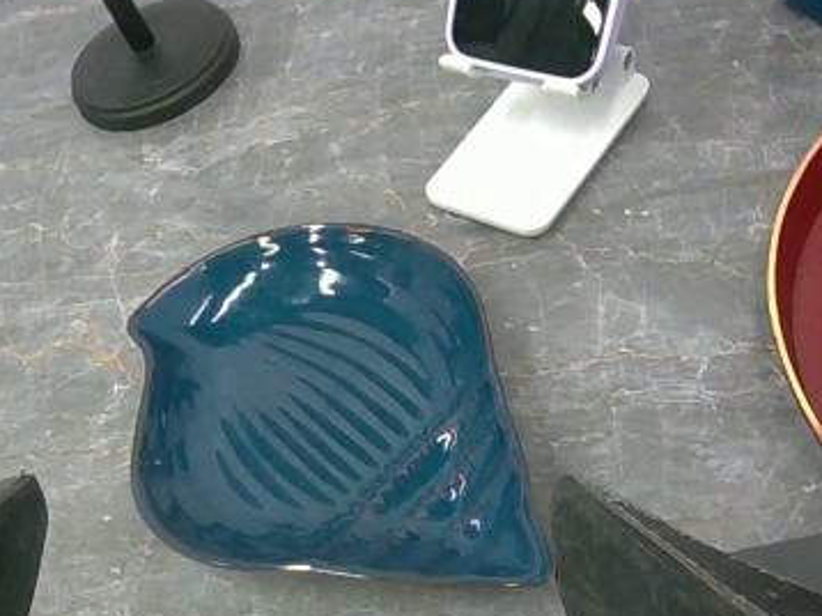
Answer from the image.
<question>What's the minimum gripper opening that fits around the blue dish located at x=327, y=430 in cm?</question>
<answer>15.0</answer>
<question>Length of the straight line joining the blue dish located at x=327, y=430 and the stand located at x=543, y=141 in cm?</question>
<answer>17.9</answer>
<question>The blue dish located at x=327, y=430 is how far from the camera in cm?</question>
<answer>36.7</answer>
